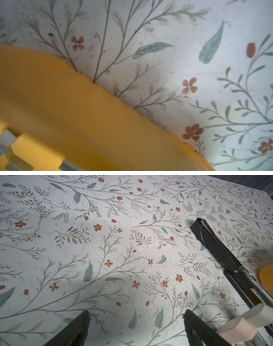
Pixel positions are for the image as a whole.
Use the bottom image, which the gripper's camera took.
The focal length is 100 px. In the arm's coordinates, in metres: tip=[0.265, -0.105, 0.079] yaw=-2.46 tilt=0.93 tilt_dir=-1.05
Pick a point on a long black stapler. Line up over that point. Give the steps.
Long black stapler: at (221, 252)
Where the gripper would land: (127, 313)
Error right in the image ≈ 0.216 m
Error up in the image ≈ 0.117 m
Image right, in the arm's axes = (cos(yaw), sin(yaw)) = (cos(-2.46), sin(-2.46)) = (-0.777, -0.630)
Image up, in the arm's axes = (-sin(yaw), cos(yaw)) = (0.630, -0.777)
Move = error right × image right + error up × image up = 0.216 × (-0.777, -0.630) + 0.117 × (0.630, -0.777) = (-0.094, -0.227) m
New position = tip + move = (0.265, -0.105) + (-0.094, -0.227) = (0.171, -0.332) m
Distance to move = √((-0.094)² + (-0.227)²) = 0.246 m
Lined up before moving (within 0.02 m)? 0.246 ≥ 0.02, so no
